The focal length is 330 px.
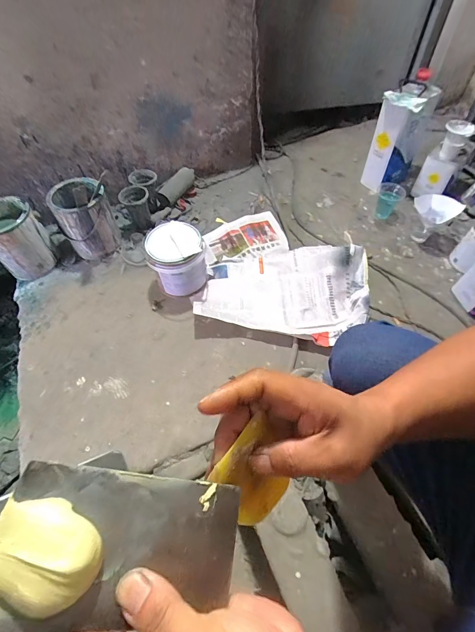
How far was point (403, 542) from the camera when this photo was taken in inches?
24.23

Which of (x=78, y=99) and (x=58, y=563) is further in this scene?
(x=78, y=99)

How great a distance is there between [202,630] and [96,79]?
1.195 m

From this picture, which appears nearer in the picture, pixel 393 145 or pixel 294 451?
pixel 294 451

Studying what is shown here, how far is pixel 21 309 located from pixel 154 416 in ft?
1.878

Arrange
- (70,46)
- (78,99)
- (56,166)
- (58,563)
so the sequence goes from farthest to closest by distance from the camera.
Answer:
1. (56,166)
2. (78,99)
3. (70,46)
4. (58,563)

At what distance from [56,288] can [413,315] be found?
42.46 inches

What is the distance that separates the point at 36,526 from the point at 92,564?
34mm

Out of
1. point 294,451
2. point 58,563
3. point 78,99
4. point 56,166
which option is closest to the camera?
point 58,563

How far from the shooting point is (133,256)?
3.674 feet

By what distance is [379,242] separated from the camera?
3.590 feet

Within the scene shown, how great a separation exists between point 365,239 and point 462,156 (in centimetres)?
41.5

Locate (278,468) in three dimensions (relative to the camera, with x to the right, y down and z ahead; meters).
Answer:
(0.027, 0.102, 0.221)

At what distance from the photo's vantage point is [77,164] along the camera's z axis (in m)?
1.098

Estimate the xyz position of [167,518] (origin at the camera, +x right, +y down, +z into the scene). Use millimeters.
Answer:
(-42, 121, 197)

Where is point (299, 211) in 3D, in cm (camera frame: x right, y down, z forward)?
(22.5, -37.7, 119.0)

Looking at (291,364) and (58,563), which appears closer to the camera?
(58,563)

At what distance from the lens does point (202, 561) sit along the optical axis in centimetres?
19.7

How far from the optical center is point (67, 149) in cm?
105.3

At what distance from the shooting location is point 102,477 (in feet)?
0.624

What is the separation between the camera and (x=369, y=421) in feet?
0.779

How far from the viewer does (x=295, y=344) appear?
0.881 metres

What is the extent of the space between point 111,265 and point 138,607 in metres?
1.028
